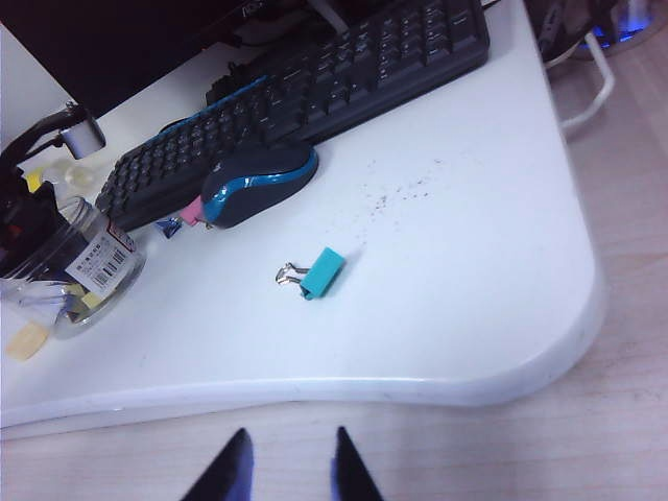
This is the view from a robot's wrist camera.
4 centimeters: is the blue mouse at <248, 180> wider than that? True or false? True
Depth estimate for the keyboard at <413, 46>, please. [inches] 13.9 inches
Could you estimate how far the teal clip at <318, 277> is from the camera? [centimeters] 24.2 centimeters
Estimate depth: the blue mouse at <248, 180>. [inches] 13.3 inches
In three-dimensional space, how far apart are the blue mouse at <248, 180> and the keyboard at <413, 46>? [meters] 0.158 meters
